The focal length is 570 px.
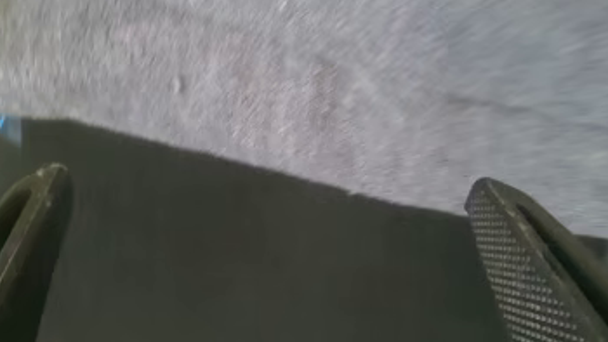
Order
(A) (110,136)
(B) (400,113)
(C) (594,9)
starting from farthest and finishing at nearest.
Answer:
(A) (110,136)
(B) (400,113)
(C) (594,9)

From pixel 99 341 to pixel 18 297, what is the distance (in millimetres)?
279

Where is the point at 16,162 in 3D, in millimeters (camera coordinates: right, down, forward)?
(-177, -6, 328)

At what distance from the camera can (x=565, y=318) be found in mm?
98

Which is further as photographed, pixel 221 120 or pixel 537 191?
pixel 221 120

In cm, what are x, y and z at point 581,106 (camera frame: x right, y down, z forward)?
(9.8, -2.2, 22.0)

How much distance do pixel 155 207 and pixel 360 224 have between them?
4.44 inches

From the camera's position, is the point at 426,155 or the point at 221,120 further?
the point at 221,120

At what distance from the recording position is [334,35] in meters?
0.241

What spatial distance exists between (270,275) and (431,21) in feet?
0.466

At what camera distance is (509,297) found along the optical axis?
119 mm

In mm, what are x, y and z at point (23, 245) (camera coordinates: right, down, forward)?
(-50, 13, 95)

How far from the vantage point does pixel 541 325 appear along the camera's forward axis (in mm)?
106

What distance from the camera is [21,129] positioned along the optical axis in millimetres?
320

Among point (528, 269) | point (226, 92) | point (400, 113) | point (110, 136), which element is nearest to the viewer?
point (528, 269)

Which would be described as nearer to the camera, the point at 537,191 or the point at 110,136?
the point at 537,191

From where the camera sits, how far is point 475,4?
222 millimetres

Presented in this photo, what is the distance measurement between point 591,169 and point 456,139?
0.158ft

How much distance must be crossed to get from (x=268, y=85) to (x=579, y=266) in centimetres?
17.3

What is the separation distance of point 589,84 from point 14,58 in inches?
9.82

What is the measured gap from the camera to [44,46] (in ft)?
0.886

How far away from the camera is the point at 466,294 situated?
0.847 ft

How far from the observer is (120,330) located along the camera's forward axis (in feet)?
1.097
